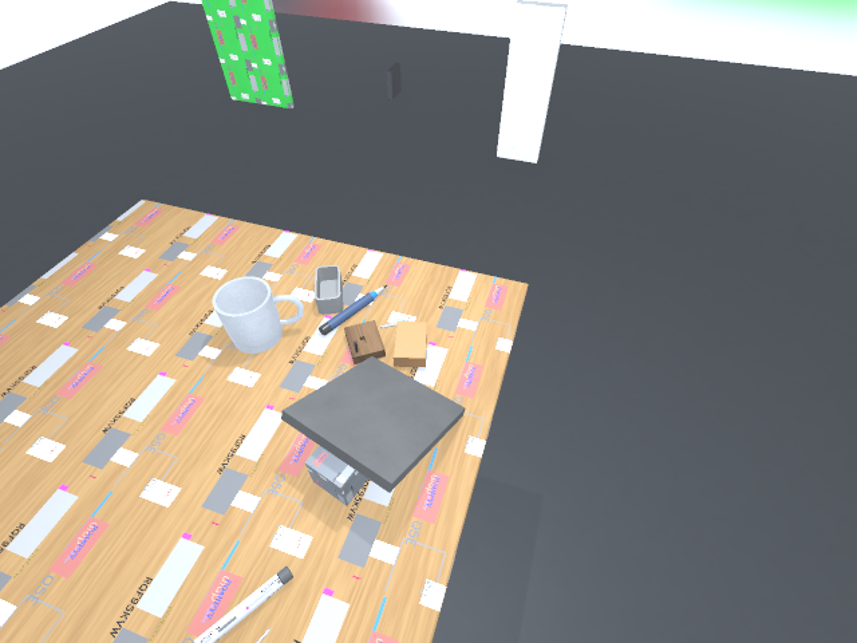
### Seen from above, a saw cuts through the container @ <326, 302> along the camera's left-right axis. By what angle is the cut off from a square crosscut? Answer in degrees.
Approximately 8 deg

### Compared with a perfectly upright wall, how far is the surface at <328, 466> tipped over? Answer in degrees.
Approximately 90 deg

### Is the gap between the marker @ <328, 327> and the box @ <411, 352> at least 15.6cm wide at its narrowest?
No

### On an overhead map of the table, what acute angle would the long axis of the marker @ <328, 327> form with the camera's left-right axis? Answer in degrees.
Approximately 48 deg

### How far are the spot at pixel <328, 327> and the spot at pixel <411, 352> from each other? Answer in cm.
Approximately 14.6cm

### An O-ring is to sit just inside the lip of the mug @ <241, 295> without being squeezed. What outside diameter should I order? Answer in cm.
Approximately 7.3cm

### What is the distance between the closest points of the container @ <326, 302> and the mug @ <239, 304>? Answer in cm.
Approximately 3.2cm

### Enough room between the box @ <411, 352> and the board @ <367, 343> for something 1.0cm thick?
Yes

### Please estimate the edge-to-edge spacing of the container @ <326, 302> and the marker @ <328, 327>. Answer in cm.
Approximately 0.9cm

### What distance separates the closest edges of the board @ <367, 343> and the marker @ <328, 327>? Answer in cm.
Approximately 1.8cm

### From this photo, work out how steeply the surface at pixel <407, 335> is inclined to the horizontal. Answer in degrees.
Approximately 0 deg

